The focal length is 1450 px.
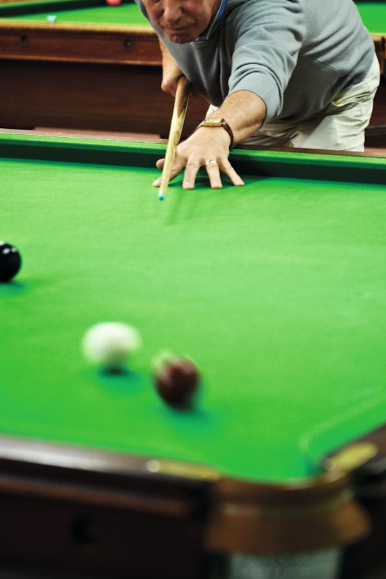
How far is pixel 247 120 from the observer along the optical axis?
273 cm

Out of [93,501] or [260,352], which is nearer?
[93,501]

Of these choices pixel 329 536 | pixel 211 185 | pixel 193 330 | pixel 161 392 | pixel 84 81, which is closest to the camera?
pixel 329 536

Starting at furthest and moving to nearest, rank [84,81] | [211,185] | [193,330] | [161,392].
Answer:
[84,81] → [211,185] → [193,330] → [161,392]

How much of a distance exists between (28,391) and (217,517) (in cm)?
36

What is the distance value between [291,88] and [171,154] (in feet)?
2.82

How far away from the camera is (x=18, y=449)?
120cm

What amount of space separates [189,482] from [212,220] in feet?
4.03

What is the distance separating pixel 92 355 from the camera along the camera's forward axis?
1469 mm

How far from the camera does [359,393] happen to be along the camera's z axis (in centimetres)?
141

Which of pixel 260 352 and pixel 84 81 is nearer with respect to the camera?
pixel 260 352

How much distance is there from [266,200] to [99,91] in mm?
2370

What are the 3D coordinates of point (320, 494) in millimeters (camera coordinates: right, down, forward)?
(97, 156, 1106)

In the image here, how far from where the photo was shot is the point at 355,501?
1165 millimetres

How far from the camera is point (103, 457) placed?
1.18 m

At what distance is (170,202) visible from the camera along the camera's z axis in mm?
2467

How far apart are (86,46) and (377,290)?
117 inches

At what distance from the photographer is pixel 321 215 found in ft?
7.68

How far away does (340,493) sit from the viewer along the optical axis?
112 cm

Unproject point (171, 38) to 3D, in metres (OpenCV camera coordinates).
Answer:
(-0.05, -0.53, 3.02)

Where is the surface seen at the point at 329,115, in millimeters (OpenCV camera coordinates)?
(341, -434, 3583)

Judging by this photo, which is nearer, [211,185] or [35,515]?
[35,515]

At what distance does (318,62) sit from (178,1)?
59cm
